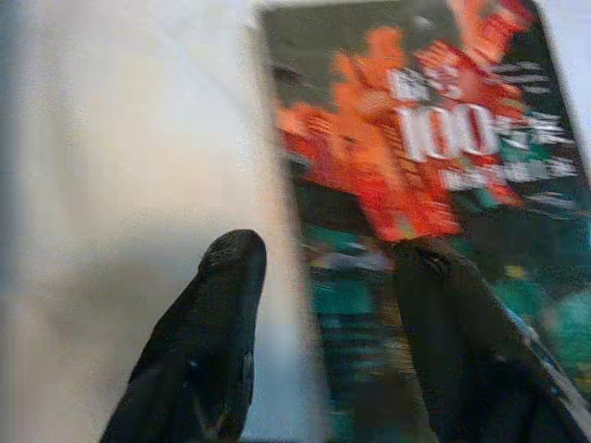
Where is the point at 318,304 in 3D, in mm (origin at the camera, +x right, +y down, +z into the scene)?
(6, 31, 141)

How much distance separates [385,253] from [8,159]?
142mm

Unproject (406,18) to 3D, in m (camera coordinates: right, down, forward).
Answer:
(0.051, -0.098, 0.180)

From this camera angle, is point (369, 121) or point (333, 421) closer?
point (333, 421)

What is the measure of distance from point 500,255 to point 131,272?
146mm

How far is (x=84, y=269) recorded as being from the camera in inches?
4.97

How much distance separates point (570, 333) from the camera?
0.15 m

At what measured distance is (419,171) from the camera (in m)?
0.16

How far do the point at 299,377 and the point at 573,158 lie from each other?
0.16m

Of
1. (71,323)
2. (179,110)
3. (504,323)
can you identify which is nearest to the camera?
(504,323)

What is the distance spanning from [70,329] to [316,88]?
13.0 cm

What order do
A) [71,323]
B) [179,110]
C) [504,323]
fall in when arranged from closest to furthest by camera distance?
[504,323]
[71,323]
[179,110]

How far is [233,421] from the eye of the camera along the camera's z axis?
7.0 cm

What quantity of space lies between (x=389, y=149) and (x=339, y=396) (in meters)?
0.10

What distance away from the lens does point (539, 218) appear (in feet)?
0.54

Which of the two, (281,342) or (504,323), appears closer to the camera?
(504,323)

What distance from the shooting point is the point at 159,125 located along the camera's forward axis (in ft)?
0.47

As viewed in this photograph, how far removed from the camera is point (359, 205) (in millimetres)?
154

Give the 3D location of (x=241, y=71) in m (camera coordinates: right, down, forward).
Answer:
(-0.025, -0.064, 0.157)

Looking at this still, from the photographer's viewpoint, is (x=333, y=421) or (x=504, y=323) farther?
(x=333, y=421)

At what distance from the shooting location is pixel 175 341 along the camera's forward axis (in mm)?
62

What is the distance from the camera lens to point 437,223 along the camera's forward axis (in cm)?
15.9

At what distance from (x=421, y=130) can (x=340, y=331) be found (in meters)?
0.10
